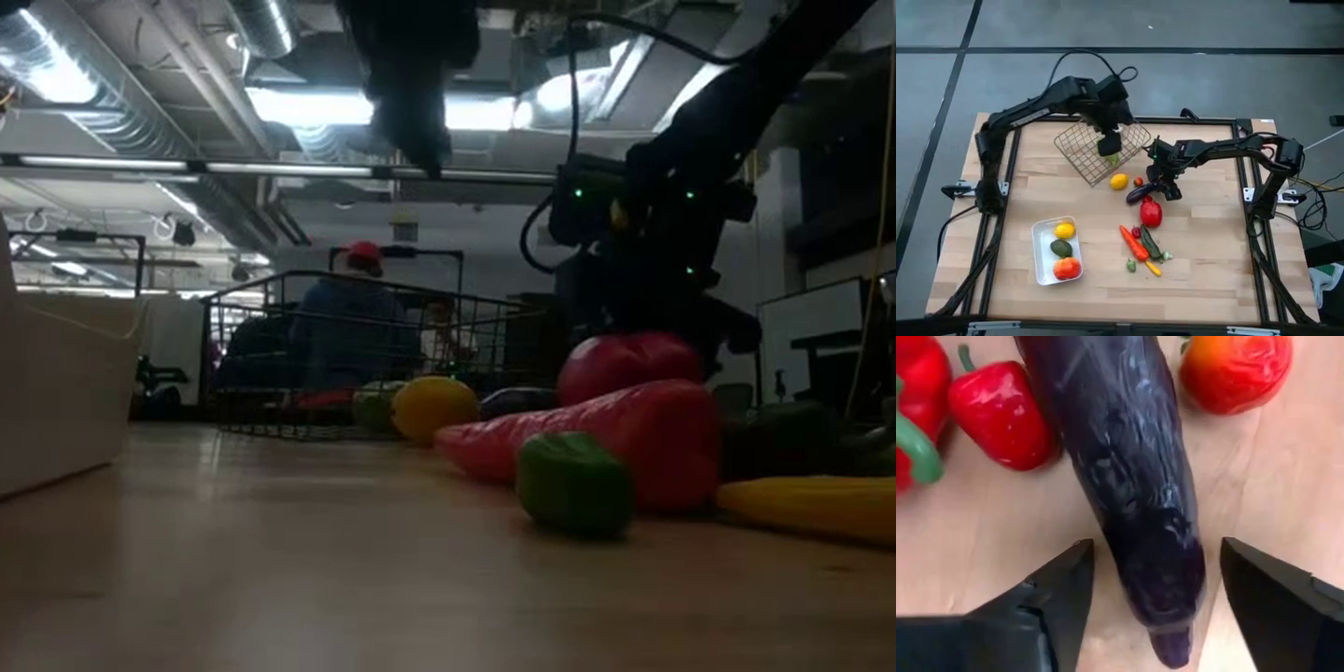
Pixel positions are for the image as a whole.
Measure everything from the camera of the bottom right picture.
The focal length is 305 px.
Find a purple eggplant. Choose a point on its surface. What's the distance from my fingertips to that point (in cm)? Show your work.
Where the fingertips would meet: pixel (1154, 555), depth ≈ 10.9 cm
Purple eggplant: pixel (1128, 467), depth ≈ 8.1 cm
Ahead = object depth − fingertip depth = 8.1 − 10.9 = -2.8 cm
Right of the fingertips ≈ -0.9 cm
Down from the fingertips ≈ -2.8 cm
Distance = √(ahead² + right² + down²) = √((-2.8)² + (-0.9)² + (-2.8)²) = 4.1 cm
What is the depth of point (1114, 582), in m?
0.118
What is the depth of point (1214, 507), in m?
0.118
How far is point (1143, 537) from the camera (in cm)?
8.4
